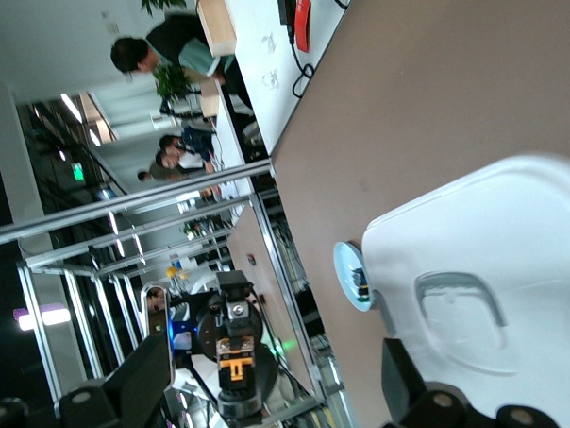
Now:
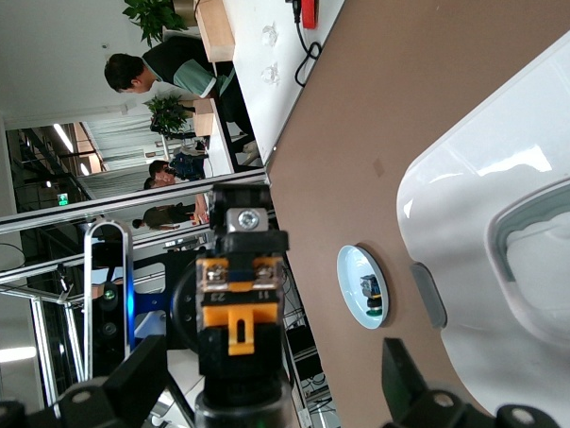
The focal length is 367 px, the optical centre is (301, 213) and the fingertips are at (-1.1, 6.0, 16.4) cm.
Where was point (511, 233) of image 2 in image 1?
[425, 289]
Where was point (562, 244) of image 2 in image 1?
[448, 305]
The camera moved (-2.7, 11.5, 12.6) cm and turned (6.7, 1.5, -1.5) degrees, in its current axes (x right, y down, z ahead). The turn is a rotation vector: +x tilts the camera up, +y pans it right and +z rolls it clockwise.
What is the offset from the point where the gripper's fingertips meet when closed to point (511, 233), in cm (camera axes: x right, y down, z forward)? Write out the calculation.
In image 1: (425, 289)
Lens distortion: small
Corrected for the turn = (425, 289) rotated by (-6.7, -1.5, 1.5) degrees = (416, 337)
Disparity in y = 337 - 233 = 104 px
Pixels from centre = 337 - 213 = 124 px
Depth = (focal length * move down - pixels from centre * move ahead) / disparity = (367 * 11.5 - 124 * 12.6) / 104 = (4220.5 - 1562.4) / 104 = 2658.1 / 104 = 25.6 cm
Right of the camera ≈ 14.8 cm
Down from the camera ≈ 1.5 cm
From the fingertips = (right, down, depth) - fingertips = (14.8, 1.5, 25.6) - (-1.1, 6.0, 16.4) = (15.9, -4.5, 9.2) cm
Would closing now pinch that exact spot? no
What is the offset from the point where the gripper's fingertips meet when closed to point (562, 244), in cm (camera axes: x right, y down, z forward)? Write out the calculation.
In image 1: (448, 305)
Lens distortion: small
Corrected for the turn = (448, 305) rotated by (-6.7, -1.5, 1.5) degrees = (439, 355)
Disparity in x = 439 - 562 = -123 px
Pixels from centre = 439 - 301 = 138 px
Depth = (focal length * move right - pixels from centre * move ahead) / disparity = (367 * (-2.7) - 138 * 12.6) / (-123) = (-990.9 - 1738.8) / (-123) = -2729.7 / (-123) = 22.2 cm
Right of the camera ≈ 16.0 cm
Down from the camera ≈ 1.9 cm
From the fingertips = (right, down, depth) - fingertips = (16.0, 1.9, 22.2) - (-1.1, 6.0, 16.4) = (17.1, -4.1, 5.8) cm
Would closing now pinch that exact spot? no
